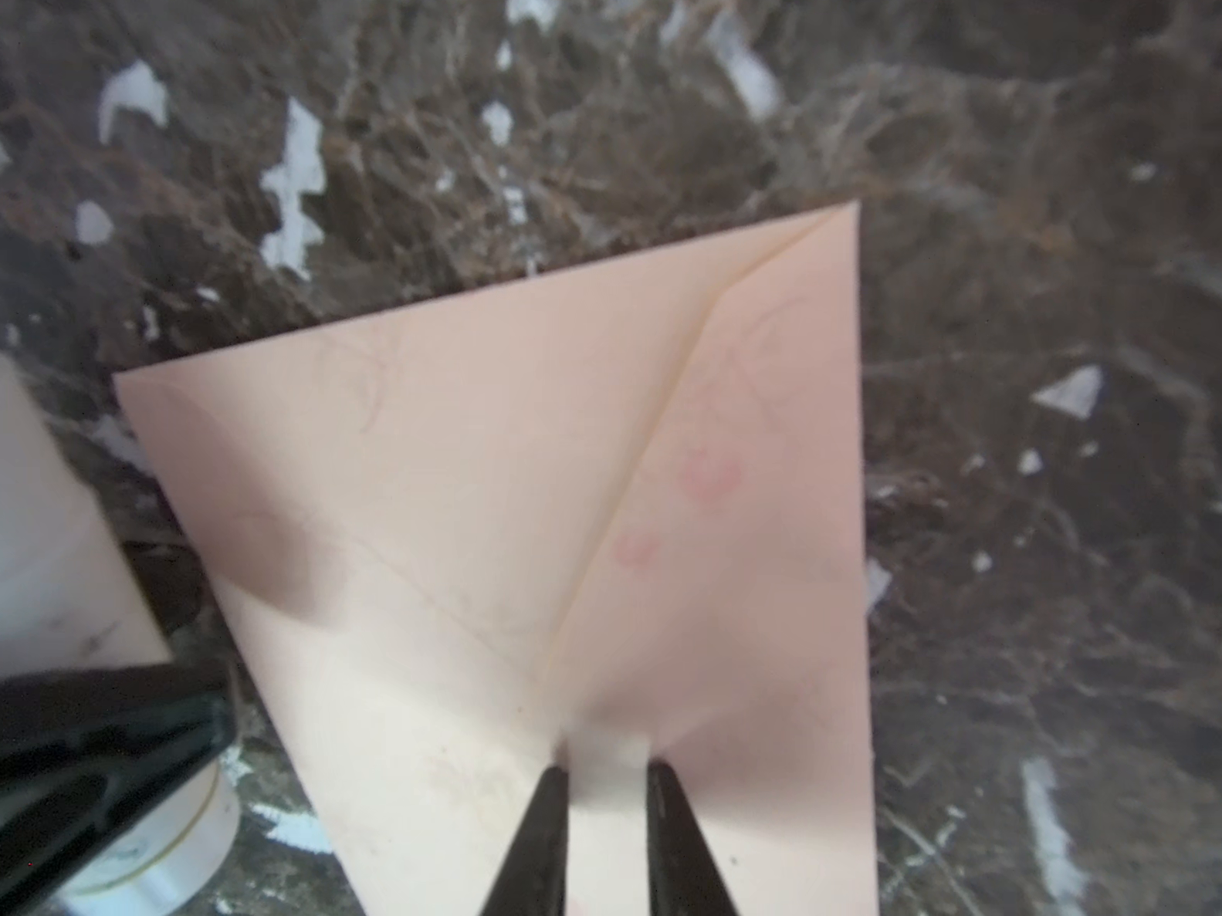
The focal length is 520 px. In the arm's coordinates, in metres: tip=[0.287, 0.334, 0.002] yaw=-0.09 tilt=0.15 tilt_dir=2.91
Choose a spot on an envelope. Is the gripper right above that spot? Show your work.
Envelope: at (509, 485)
Spot straight below the gripper: (598, 750)
Offset right in the picture ≈ -0.013 m
Offset up in the picture ≈ 0.048 m
Picture right, in the arm's axes = (cos(yaw), sin(yaw)) = (cos(-0.09), sin(-0.09)) = (0.996, -0.090)
Picture up, in the arm's axes = (-sin(yaw), cos(yaw)) = (0.090, 0.996)
Move = offset right · picture right + offset up · picture up = -0.013 · (0.996, -0.090) + 0.048 · (0.090, 0.996) = (-0.009, 0.049) m
Target = tip + move = (0.287, 0.334) + (-0.009, 0.049) = (0.278, 0.383) m
Distance to move = √((-0.009)² + 0.049²) = 0.050 m
Lined up (within 0.02 m)? 0.050 ≥ 0.02, so no
